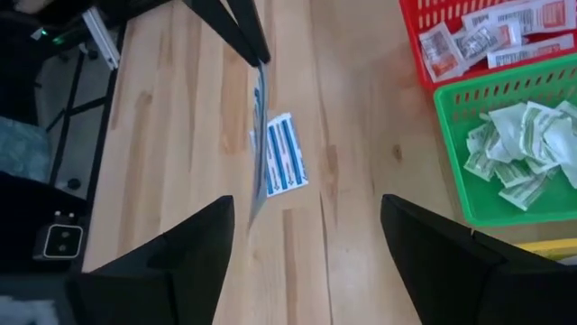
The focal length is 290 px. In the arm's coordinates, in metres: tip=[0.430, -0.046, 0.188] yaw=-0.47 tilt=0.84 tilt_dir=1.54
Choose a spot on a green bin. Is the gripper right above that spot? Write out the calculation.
Green bin: at (542, 82)
Spot straight below the gripper: (387, 250)
Offset right in the picture ≈ 0.138 m
Offset up in the picture ≈ 0.119 m
Picture right, in the arm's axes = (cos(yaw), sin(yaw)) = (cos(-0.47), sin(-0.47)) = (0.892, -0.453)
Picture up, in the arm's axes = (-sin(yaw), cos(yaw)) = (0.453, 0.892)
Move = offset right × picture right + offset up × picture up = 0.138 × (0.892, -0.453) + 0.119 × (0.453, 0.892) = (0.177, 0.044) m
Goal = tip + move = (0.430, -0.046) + (0.177, 0.044) = (0.607, -0.002) m
Length of the move = √(0.177² + 0.044²) = 0.182 m
Lined up (within 0.02 m)? 0.182 ≥ 0.02, so no
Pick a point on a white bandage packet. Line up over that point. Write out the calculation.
White bandage packet: at (499, 57)
Spot straight below the gripper: (387, 250)
Offset right in the picture ≈ 0.122 m
Offset up in the picture ≈ 0.165 m
Picture right, in the arm's axes = (cos(yaw), sin(yaw)) = (cos(-0.47), sin(-0.47)) = (0.892, -0.453)
Picture up, in the arm's axes = (-sin(yaw), cos(yaw)) = (0.453, 0.892)
Move = offset right × picture right + offset up × picture up = 0.122 × (0.892, -0.453) + 0.165 × (0.453, 0.892) = (0.184, 0.092) m
Goal = tip + move = (0.430, -0.046) + (0.184, 0.092) = (0.614, 0.046) m
Length of the move = √(0.184² + 0.092²) = 0.206 m
Lined up already (within 0.02 m)? 0.206 ≥ 0.02, so no
